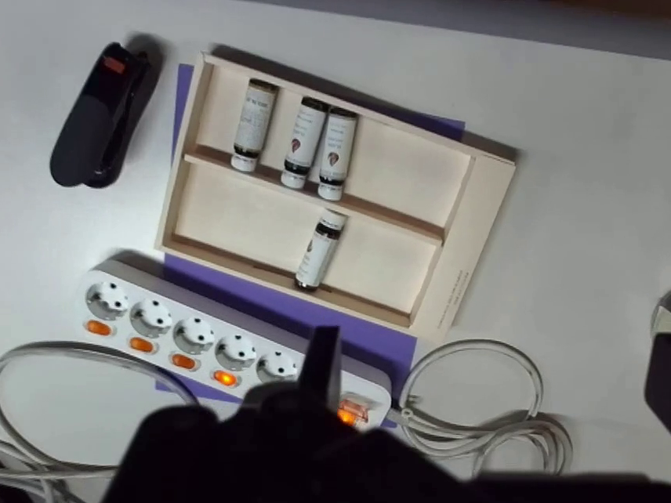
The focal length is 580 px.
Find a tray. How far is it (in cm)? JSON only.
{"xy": [474, 218], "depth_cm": 52.0}
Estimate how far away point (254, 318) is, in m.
0.585
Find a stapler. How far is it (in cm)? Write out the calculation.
Pixel: (90, 125)
Opposite edges: (76, 186), (131, 50)
Size in the image = sqrt((131 - 76)**2 + (186 - 50)**2) = 147 px
Actual size ~ 12.7 cm
Distance = focal length * actual size / size in the image = 580 * 12.7 / 147 = 50.1 cm
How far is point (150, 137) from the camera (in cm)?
53.5
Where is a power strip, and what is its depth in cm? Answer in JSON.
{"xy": [235, 349], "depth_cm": 58.4}
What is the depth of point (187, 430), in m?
0.104
